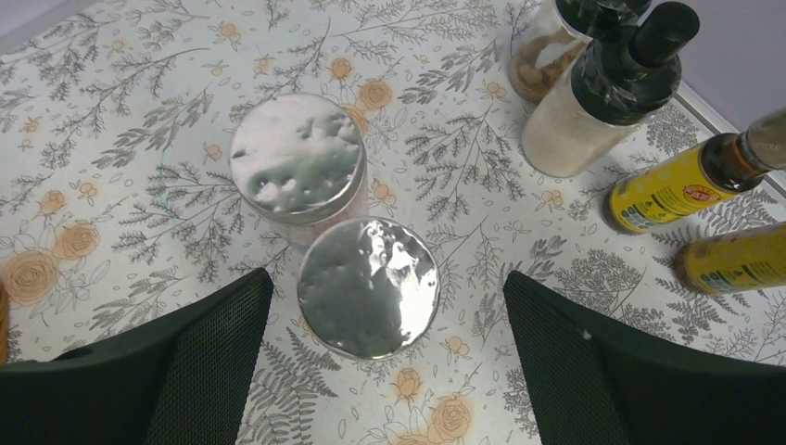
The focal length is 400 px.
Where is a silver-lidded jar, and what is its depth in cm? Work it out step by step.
Position in the image: (369, 271)
Opposite edges: (305, 319), (432, 256)
Size in pixels = sqrt((432 - 305)^2 + (319 - 256)^2) = 142 px
Physical size ≈ 5.5 cm
Distance from the camera = focal length * physical size / size in pixels = 400 * 5.5 / 142 = 15.5 cm
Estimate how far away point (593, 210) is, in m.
0.328
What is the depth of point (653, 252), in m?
0.322
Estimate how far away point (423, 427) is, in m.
0.282
